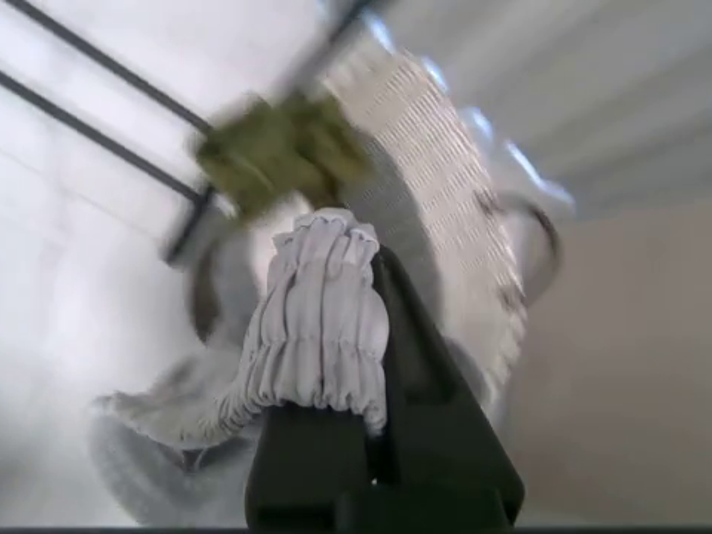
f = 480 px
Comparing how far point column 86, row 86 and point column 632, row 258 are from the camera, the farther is point column 632, row 258.
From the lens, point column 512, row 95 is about 126.4 centimetres away.
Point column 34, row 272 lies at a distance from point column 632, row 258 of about 123.1 centimetres.
